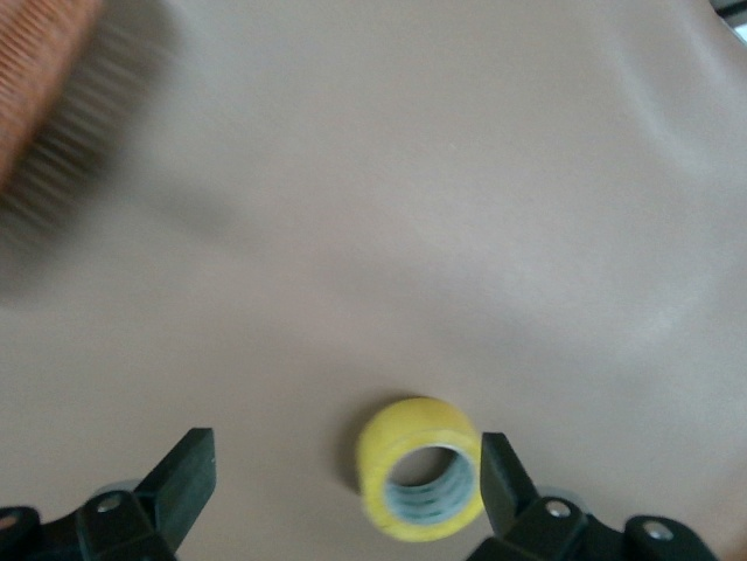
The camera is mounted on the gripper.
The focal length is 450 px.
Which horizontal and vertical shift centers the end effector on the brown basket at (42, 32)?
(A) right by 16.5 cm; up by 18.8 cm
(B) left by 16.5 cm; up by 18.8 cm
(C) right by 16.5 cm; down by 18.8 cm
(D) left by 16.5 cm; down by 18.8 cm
B
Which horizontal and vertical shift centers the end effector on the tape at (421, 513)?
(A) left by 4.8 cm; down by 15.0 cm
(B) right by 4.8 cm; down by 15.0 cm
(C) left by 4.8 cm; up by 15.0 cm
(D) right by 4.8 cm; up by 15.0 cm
B
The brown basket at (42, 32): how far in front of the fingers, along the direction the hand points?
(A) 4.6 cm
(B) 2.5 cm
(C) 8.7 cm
C
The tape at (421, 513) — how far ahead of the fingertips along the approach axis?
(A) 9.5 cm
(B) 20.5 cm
B
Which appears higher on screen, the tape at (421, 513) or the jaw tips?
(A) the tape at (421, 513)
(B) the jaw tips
B
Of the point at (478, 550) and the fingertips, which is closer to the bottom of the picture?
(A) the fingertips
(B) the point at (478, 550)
B
